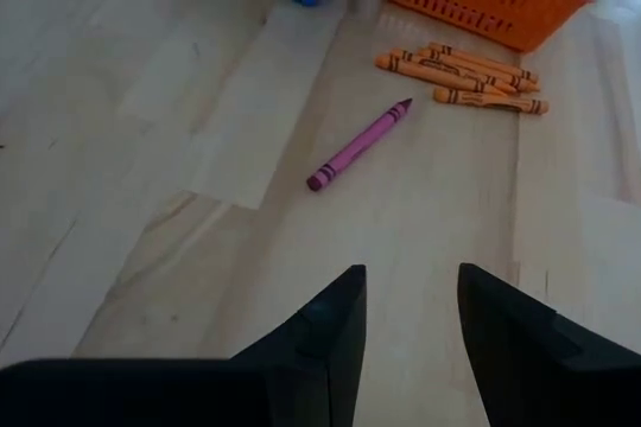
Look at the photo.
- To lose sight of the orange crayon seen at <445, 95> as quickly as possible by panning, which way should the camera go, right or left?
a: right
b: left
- b
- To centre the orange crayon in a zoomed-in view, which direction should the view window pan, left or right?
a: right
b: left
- a
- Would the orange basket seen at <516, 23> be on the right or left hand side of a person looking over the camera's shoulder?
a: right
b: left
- a
